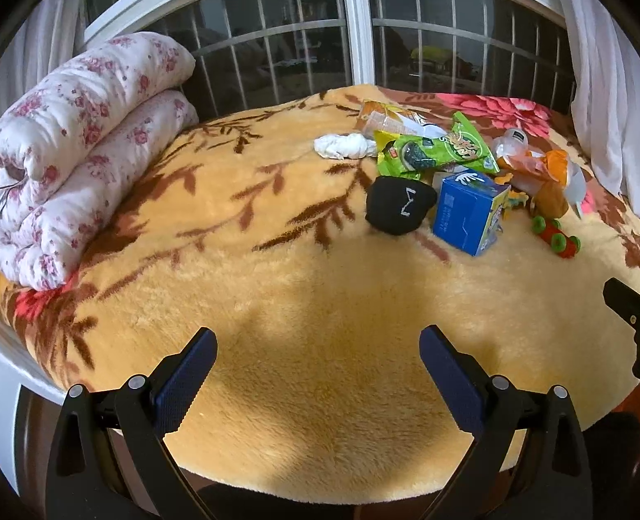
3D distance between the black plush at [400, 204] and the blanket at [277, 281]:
111 millimeters
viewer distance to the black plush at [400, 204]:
187 millimeters
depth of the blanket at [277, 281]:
177 millimeters
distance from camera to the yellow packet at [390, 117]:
242 millimeters
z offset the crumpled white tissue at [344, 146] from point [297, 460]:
184 millimeters
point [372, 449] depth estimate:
101 millimeters
